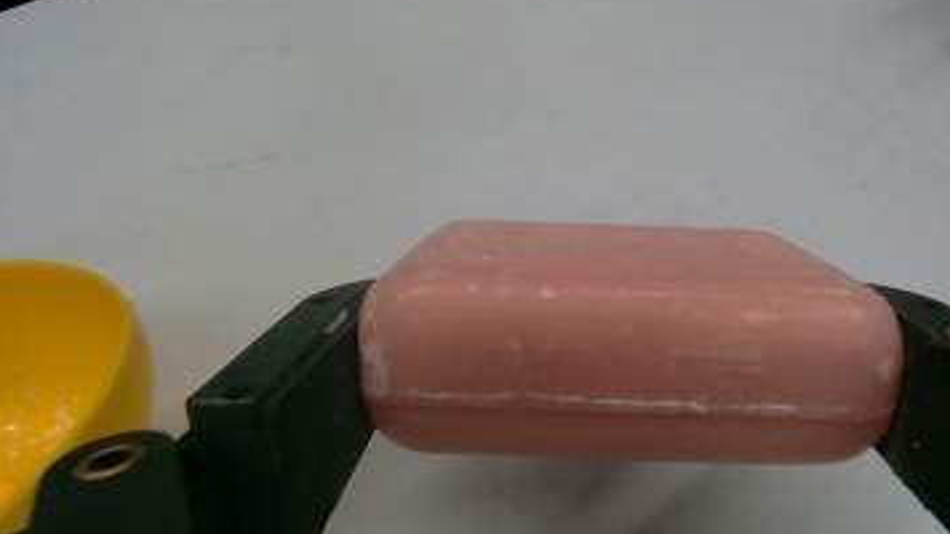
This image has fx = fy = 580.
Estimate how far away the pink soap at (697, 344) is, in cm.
7.8
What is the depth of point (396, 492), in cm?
14.2
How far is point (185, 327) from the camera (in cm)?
17.1
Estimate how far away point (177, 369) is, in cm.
16.3
